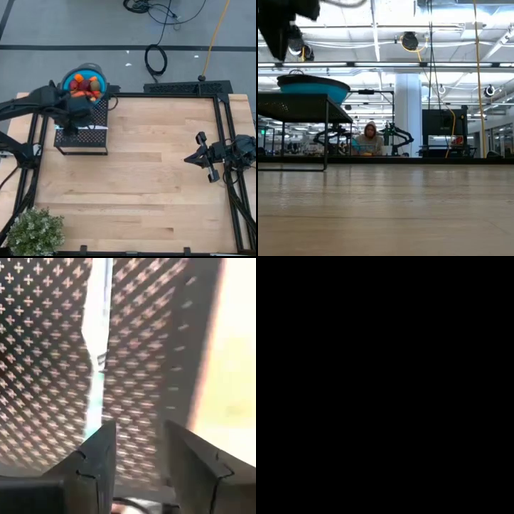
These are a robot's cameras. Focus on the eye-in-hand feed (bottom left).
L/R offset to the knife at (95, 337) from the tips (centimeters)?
Best guess: 2.7cm left.
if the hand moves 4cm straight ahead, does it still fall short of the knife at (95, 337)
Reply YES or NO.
YES
